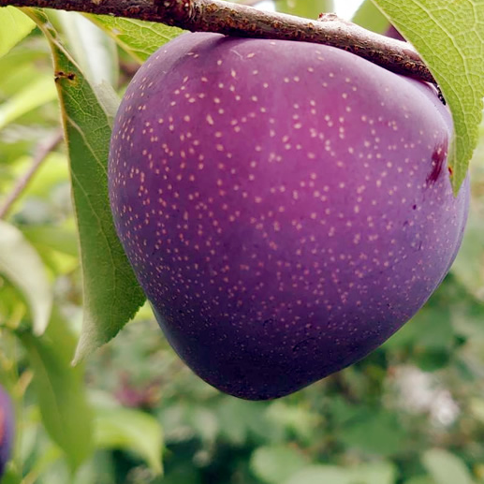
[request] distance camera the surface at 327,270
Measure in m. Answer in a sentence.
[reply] Relative to the camera, the surface at 327,270 sits at a depth of 0.130 m.
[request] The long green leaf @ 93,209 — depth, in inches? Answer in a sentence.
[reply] From the lens, the long green leaf @ 93,209 is about 6.4 in away.
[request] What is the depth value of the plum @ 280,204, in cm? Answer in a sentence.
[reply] The distance between the lens and the plum @ 280,204 is 12.7 cm.
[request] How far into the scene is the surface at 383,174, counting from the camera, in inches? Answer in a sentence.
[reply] Along the camera's viewing axis, the surface at 383,174 is 5.1 in out.
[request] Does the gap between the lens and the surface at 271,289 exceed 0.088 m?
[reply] Yes
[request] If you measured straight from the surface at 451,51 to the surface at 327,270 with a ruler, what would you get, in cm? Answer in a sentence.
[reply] The surface at 327,270 lies at a distance from the surface at 451,51 of about 3.3 cm.
